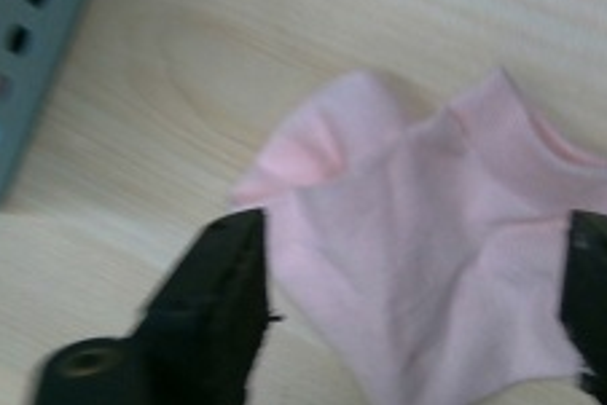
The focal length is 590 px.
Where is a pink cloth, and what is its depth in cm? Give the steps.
Position in the image: (417, 210)
Opposite edges: (317, 329), (570, 142)
Apparent span = √((570 - 317)² + (329 - 142)²) = 315 px
Physical span ≈ 9.2 cm
Depth = focal length × physical span / apparent span = 590 × 9.2 / 315 = 17.2 cm
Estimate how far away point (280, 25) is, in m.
0.174
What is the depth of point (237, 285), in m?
0.079
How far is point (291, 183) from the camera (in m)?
0.176
